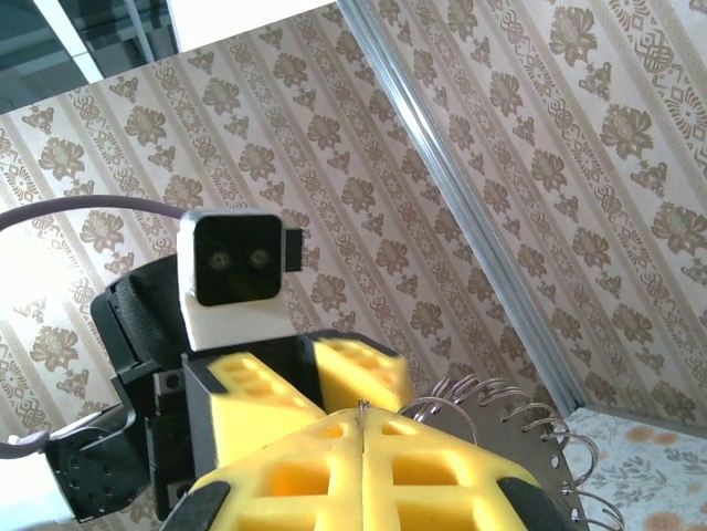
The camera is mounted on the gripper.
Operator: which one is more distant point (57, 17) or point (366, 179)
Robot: point (57, 17)
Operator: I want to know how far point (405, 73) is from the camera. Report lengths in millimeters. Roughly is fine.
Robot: 843 mm
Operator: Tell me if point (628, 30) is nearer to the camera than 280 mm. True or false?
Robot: false
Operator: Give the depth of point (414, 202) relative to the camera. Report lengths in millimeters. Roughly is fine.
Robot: 854 mm
